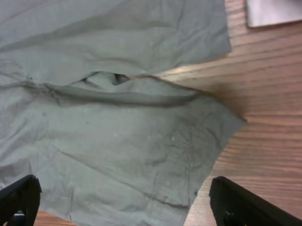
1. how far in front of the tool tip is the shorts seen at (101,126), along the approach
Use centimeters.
About 20.2 centimeters, forward only.
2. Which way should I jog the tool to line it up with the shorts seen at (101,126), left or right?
Hmm, left.
